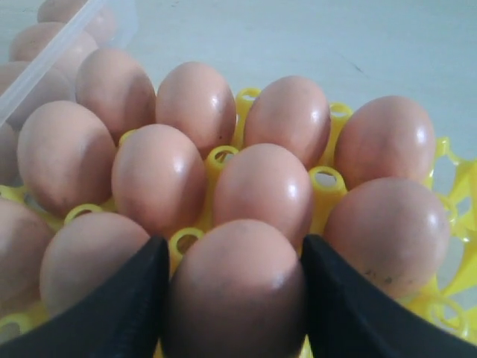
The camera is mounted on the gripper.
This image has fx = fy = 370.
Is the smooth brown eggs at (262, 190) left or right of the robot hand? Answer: Right
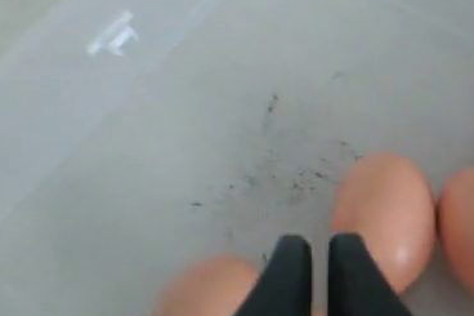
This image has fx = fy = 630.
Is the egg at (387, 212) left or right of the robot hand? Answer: Right
